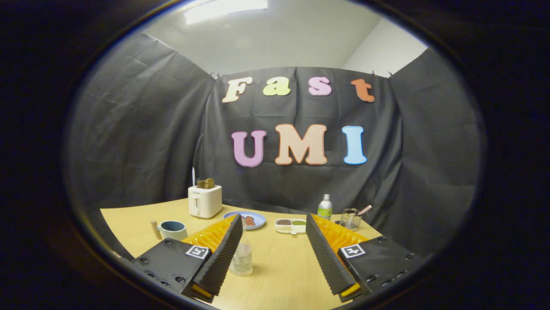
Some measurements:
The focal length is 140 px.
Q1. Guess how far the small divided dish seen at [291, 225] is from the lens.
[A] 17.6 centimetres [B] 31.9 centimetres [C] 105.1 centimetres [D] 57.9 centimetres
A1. D

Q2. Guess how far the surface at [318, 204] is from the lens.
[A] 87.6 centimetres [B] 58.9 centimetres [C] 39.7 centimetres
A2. A

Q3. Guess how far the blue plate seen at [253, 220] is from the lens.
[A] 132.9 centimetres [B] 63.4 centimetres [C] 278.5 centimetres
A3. B

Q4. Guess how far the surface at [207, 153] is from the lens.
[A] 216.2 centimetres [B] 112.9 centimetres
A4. B

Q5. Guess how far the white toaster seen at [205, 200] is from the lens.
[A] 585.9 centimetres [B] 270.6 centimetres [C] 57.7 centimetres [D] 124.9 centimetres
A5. C

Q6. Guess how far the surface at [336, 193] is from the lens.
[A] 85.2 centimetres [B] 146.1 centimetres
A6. A

